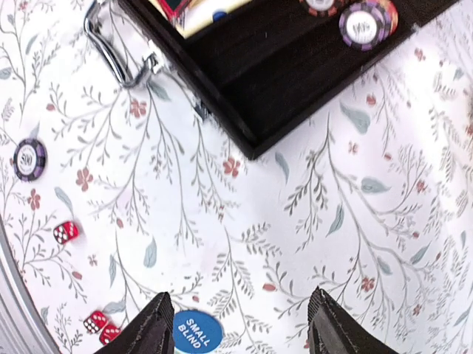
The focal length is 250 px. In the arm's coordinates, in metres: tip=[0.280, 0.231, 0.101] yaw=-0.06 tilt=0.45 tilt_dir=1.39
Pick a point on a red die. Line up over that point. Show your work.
Red die: pixel (97, 321)
Going straight down, the gripper lands at: (233, 244)
Offset right in the image ≈ -0.120 m
Offset up in the image ≈ -0.070 m
Image right, in the arm's axes = (cos(yaw), sin(yaw)) = (cos(-0.06), sin(-0.06)) = (0.998, -0.060)
Image up, in the arm's axes = (-sin(yaw), cos(yaw)) = (0.060, 0.998)
Move = offset right × image right + offset up × image up = -0.120 × (0.998, -0.060) + (-0.070) × (0.060, 0.998) = (-0.124, -0.063) m
New position = tip + move = (0.280, 0.231) + (-0.124, -0.063) = (0.156, 0.168) m
Distance to move = √((-0.124)² + (-0.063)²) = 0.139 m
Lined up already (within 0.02 m)? 0.139 ≥ 0.02, so no
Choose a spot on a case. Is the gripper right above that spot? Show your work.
Case: pixel (268, 64)
Going straight down, the gripper lands at: (233, 244)
Offset right in the image ≈ 0.029 m
Offset up in the image ≈ 0.134 m
Image right, in the arm's axes = (cos(yaw), sin(yaw)) = (cos(-0.06), sin(-0.06)) = (0.998, -0.060)
Image up, in the arm's axes = (-sin(yaw), cos(yaw)) = (0.060, 0.998)
Move = offset right × image right + offset up × image up = 0.029 × (0.998, -0.060) + 0.134 × (0.060, 0.998) = (0.037, 0.132) m
New position = tip + move = (0.280, 0.231) + (0.037, 0.132) = (0.317, 0.363) m
Distance to move = √(0.037² + 0.132²) = 0.137 m
Lined up (within 0.02 m)? 0.137 ≥ 0.02, so no
